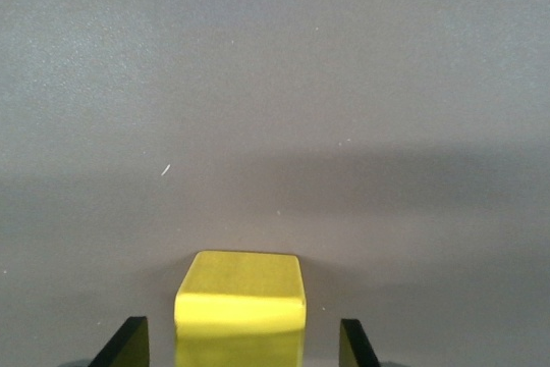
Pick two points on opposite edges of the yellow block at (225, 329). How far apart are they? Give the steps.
Real size ≈ 4.9 cm
Opposite edges: (176, 328), (304, 333)
Size in the image = √((304 − 176)² + (333 − 328)²) = 128 px
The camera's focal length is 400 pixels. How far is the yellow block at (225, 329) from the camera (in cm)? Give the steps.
Depth = focal length × real size ÷ size in the image = 400 × 4.9 ÷ 128 = 15.3 cm
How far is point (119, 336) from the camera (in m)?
0.136
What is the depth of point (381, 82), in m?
0.176
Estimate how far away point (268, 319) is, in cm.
15.0
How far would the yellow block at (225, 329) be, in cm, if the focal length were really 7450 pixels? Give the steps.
Depth = focal length × real size ÷ size in the image = 7450 × 4.9 ÷ 128 = 285.2 cm
